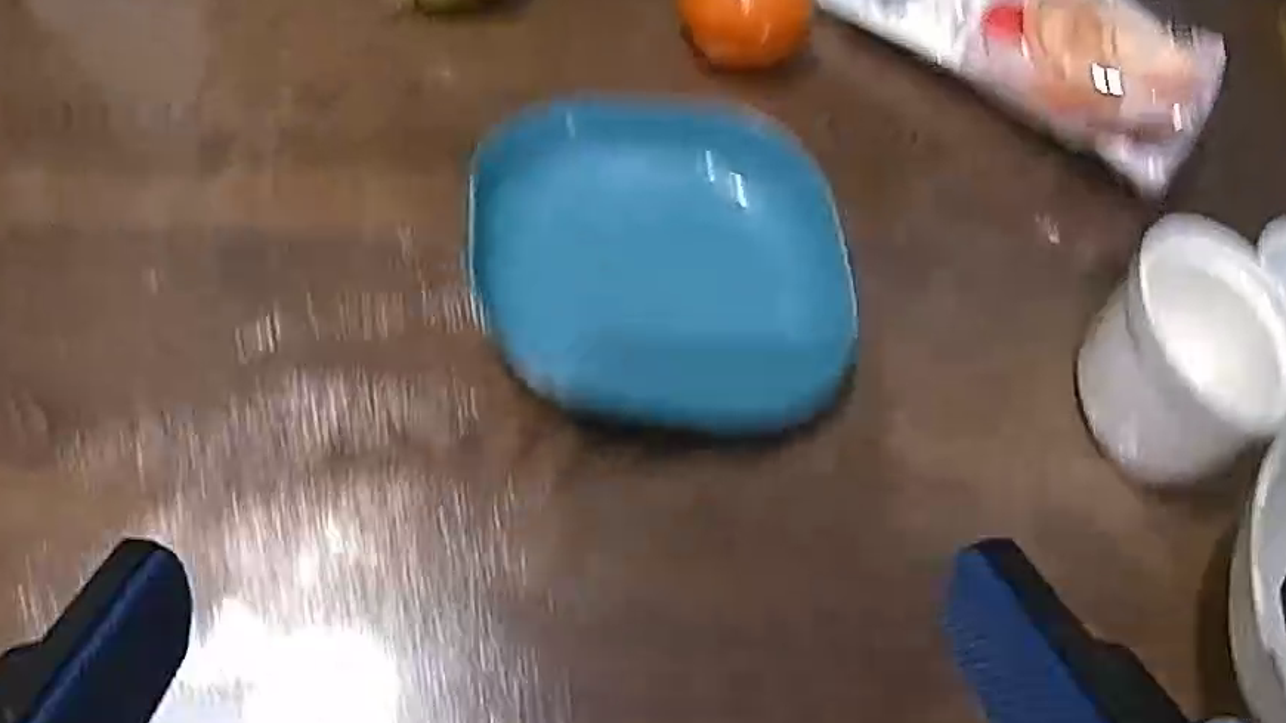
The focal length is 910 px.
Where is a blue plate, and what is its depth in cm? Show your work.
Pixel: (652, 253)
Opposite edges: (471, 259), (850, 274)
Span in pixels = √((850 - 471)² + (274 - 259)²) = 379 px
True span ≈ 13.0 cm
Distance = focal length × true span / span in pixels = 910 × 13.0 / 379 = 31.2 cm
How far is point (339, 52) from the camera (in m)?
0.386
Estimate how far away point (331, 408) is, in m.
0.283
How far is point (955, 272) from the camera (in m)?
0.341
